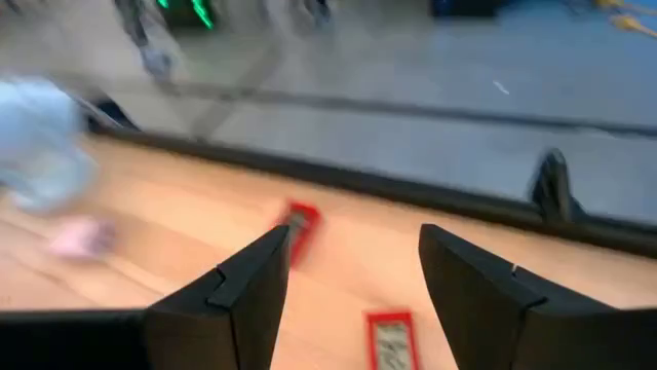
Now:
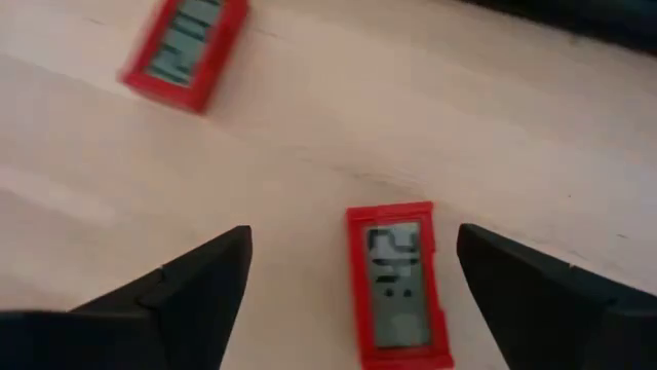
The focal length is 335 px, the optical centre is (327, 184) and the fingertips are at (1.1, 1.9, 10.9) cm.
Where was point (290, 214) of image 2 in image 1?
[338, 321]
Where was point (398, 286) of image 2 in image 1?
[395, 358]
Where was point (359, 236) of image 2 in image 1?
[372, 328]
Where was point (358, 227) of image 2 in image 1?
[372, 323]
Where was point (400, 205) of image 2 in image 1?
[393, 310]
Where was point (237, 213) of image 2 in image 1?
[312, 322]
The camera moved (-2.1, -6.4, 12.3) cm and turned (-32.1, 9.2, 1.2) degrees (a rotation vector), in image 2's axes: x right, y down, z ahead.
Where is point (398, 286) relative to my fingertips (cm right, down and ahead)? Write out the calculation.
In image 1: (395, 358)
Lens distortion: small
Without the rotation = (395, 358) rotated by (32.1, -9.2, -1.2) degrees = (336, 155)
Shift in y = 155 - 286 = -131 px
Pixels from centre = 155 - 184 = -29 px
Depth = (focal length * move down - pixels from centre * move ahead) / shift = (335 * (-6.4) - (-29) * 12.3) / (-131) = (-2144 - (-356.7)) / (-131) = -1787.3 / (-131) = 13.6 cm
Right of the camera = (x - centre x) * depth / focal length = (398 - 327) * 13.6 / 335 = 2.9 cm
Down from the camera = (y - centre y) * depth / focal length = (286 - 184) * 13.6 / 335 = 4.1 cm
From the fingertips = (right, down, depth) - fingertips = (2.9, 4.1, 13.6) - (1.1, 1.9, 10.9) = (1.8, 2.2, 2.7) cm
Between the fingers? no
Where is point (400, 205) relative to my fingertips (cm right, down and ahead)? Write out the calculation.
In image 1: (393, 310)
Lens distortion: small
Without the rotation = (393, 310) rotated by (32.1, -9.2, -1.2) degrees = (336, 114)
Shift in y = 114 - 205 = -91 px
Pixels from centre = 114 - 184 = -70 px
Depth = (focal length * move down - pixels from centre * move ahead) / shift = (335 * (-6.4) - (-70) * 12.3) / (-91) = (-2144 - (-861)) / (-91) = -1283 / (-91) = 14.1 cm
Right of the camera = (x - centre x) * depth / focal length = (400 - 327) * 14.1 / 335 = 3.1 cm
Down from the camera = (y - centre y) * depth / focal length = (205 - 184) * 14.1 / 335 = 0.9 cm
From the fingertips = (right, down, depth) - fingertips = (3.1, 0.9, 14.1) - (1.1, 1.9, 10.9) = (2.0, -1.0, 3.2) cm
Between the fingers? no
